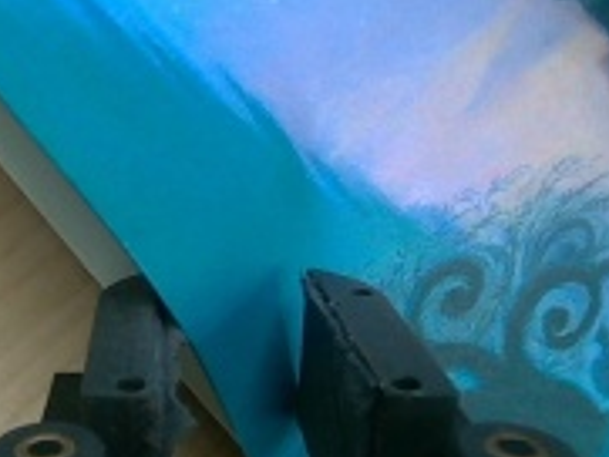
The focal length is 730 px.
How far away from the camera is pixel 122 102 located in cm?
13.5

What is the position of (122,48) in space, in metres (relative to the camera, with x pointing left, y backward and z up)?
(0.033, -0.132, 0.033)

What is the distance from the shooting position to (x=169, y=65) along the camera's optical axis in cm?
14.0

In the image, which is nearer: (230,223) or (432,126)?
(230,223)

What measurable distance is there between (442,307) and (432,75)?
5.9 centimetres

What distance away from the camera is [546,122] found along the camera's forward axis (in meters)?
0.203

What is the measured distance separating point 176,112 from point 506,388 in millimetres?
96

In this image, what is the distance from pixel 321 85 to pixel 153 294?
8.6 cm

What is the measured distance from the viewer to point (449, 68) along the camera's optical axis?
194 millimetres

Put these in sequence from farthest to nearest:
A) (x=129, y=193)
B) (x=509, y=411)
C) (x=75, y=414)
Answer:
(x=509, y=411) → (x=129, y=193) → (x=75, y=414)

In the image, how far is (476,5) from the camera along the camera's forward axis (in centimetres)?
20.4

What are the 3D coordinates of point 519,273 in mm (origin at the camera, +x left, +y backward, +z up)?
(-49, -183, -11)

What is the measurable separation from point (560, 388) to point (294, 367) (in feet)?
0.277

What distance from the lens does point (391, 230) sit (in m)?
0.171

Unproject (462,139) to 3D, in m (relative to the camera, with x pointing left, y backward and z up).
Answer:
(-0.037, -0.189, 0.021)

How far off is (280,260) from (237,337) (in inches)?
0.93

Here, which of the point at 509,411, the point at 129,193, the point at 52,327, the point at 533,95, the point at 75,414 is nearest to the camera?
the point at 75,414

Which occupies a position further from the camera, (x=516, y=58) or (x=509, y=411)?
(x=516, y=58)

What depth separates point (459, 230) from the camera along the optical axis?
17.9 cm

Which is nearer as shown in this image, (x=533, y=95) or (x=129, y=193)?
(x=129, y=193)

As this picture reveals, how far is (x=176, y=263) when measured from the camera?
108mm

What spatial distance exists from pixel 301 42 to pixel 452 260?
0.200 feet

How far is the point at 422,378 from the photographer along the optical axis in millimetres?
79
